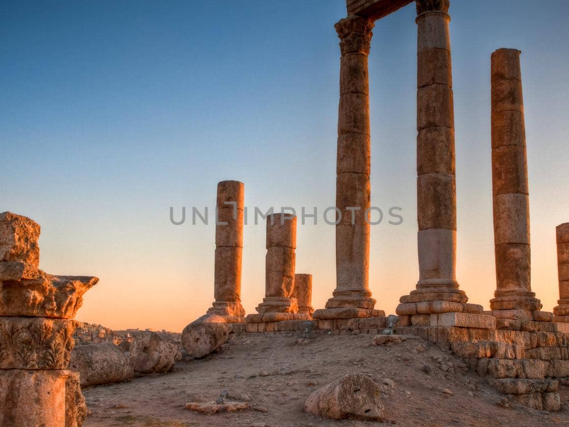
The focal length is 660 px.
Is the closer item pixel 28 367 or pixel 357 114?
pixel 28 367

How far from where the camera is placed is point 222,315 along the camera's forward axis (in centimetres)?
2177

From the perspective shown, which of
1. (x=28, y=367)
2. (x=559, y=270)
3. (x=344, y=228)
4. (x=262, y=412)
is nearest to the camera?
(x=28, y=367)

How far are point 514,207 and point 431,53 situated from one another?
486 cm

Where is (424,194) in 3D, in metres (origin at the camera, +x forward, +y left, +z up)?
(16.19, -3.43, 0.47)

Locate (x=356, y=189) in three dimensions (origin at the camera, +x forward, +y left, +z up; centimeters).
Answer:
(1809, -198, 67)

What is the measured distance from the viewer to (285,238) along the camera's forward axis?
71.4ft

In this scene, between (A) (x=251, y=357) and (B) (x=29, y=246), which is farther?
(A) (x=251, y=357)

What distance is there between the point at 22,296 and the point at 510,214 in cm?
1392

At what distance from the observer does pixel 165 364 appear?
15666 millimetres

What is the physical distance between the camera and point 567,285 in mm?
21922

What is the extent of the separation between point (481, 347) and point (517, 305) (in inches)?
183

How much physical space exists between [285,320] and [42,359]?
40.6 feet

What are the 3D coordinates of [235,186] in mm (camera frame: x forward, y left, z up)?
(23422, 1746, 951)

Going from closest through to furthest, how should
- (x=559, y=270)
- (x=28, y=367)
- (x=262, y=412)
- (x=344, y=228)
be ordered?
(x=28, y=367), (x=262, y=412), (x=344, y=228), (x=559, y=270)

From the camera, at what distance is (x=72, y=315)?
8227mm

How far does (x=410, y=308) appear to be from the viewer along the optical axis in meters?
15.4

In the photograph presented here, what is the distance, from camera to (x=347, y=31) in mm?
19013

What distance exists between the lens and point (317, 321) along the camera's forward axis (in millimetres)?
17704

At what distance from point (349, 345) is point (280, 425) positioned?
517 cm

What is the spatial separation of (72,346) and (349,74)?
1281 centimetres

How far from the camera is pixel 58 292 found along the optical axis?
7.95 meters

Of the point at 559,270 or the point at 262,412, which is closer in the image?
the point at 262,412
